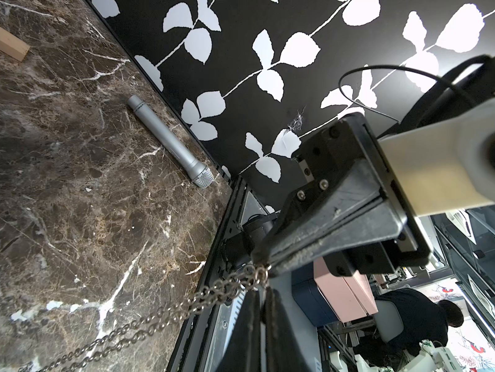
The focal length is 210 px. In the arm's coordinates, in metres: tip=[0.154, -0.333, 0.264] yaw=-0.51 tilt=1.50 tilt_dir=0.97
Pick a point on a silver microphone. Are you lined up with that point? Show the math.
Silver microphone: pixel (198, 171)
Spot straight below the gripper: below the picture
Error right in the picture ≈ 0.032 m
Error up in the picture ≈ 0.358 m
Picture right, in the arm's axes = (cos(yaw), sin(yaw)) = (cos(-0.51), sin(-0.51)) = (0.873, -0.488)
Picture up, in the arm's axes = (-sin(yaw), cos(yaw)) = (0.488, 0.873)
Move = error right * picture right + error up * picture up = 0.032 * (0.873, -0.488) + 0.358 * (0.488, 0.873) = (0.203, 0.297) m
Goal = tip + move = (0.154, -0.333) + (0.203, 0.297) = (0.357, -0.036) m
Length of the move = sqrt(0.203^2 + 0.297^2) = 0.360 m
Lined up (within 0.02 m)? 0.360 >= 0.02, so no
